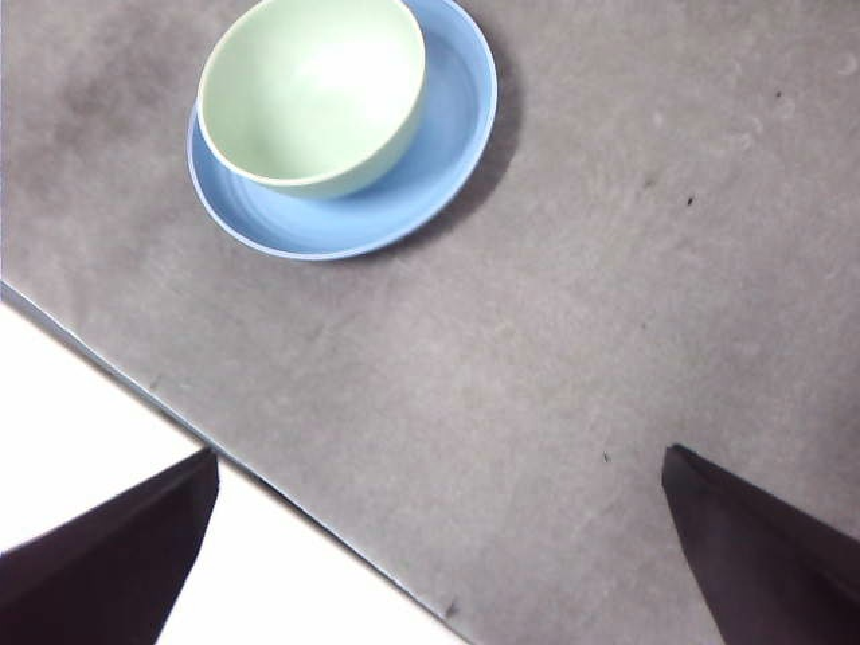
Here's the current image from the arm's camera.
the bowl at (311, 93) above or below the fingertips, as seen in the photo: above
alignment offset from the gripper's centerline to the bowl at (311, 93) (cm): 9 to the left; 7 up
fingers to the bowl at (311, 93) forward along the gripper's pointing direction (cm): 32
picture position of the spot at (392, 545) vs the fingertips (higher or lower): lower
